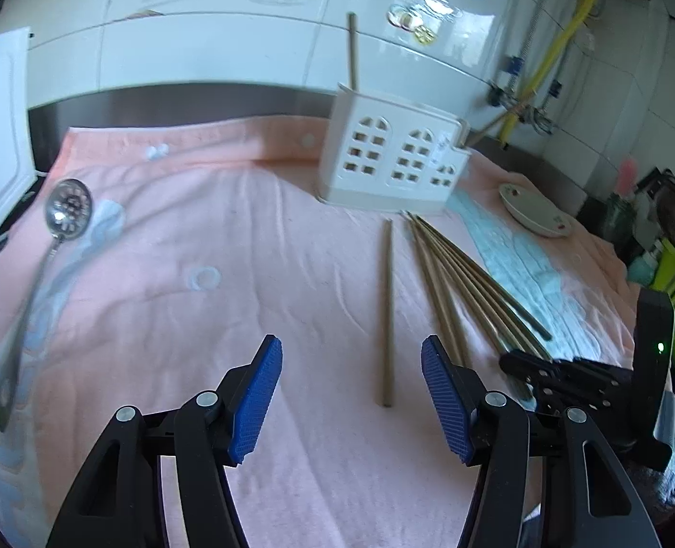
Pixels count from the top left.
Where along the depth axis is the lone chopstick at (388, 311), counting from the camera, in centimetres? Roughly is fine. 24 centimetres
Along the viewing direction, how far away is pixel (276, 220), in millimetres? 301 millimetres
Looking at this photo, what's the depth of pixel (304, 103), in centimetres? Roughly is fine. 38 centimetres
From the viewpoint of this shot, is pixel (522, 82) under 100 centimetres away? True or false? True
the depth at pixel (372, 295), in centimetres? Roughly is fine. 26 centimetres
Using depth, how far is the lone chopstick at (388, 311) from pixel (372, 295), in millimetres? 22 millimetres
